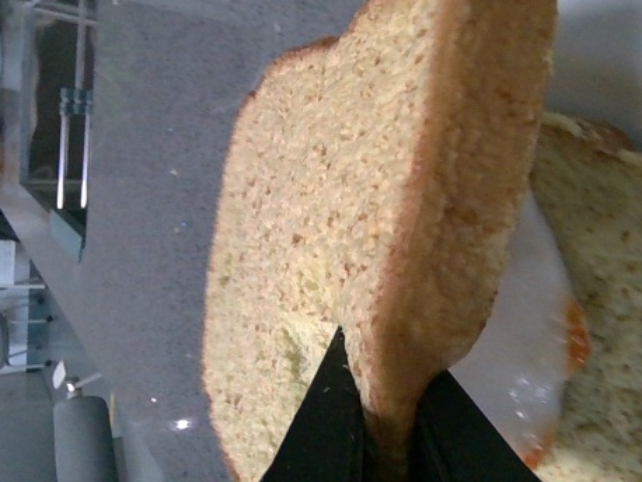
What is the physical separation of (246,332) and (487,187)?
0.097m

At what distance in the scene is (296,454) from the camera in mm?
69

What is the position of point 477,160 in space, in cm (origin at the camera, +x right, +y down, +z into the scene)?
(2.1, -1.1, 7.4)

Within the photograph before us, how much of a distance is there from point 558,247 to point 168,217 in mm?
359

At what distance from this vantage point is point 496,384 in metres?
0.134

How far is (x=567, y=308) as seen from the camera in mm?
126

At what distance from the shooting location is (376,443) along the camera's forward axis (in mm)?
78

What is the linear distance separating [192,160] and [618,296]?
1.069 feet

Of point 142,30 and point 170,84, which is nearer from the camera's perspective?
point 170,84

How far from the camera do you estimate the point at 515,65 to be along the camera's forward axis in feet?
0.241

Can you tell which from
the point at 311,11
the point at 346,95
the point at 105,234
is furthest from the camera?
the point at 105,234

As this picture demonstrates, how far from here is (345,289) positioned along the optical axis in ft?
0.295

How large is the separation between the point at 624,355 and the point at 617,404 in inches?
0.44

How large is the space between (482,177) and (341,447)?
1.53 inches

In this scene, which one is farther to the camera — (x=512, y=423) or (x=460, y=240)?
(x=512, y=423)

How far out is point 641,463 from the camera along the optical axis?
12.2 cm

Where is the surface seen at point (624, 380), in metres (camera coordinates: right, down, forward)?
(0.066, 0.030, 0.123)

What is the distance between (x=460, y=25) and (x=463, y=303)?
0.122ft

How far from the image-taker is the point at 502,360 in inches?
5.21

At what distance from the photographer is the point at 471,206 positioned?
0.243 feet

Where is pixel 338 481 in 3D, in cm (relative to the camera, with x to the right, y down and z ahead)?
(0.2, 2.8, 6.6)

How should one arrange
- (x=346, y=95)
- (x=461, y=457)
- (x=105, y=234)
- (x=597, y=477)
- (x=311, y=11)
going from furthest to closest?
(x=105, y=234) > (x=311, y=11) > (x=597, y=477) > (x=346, y=95) > (x=461, y=457)
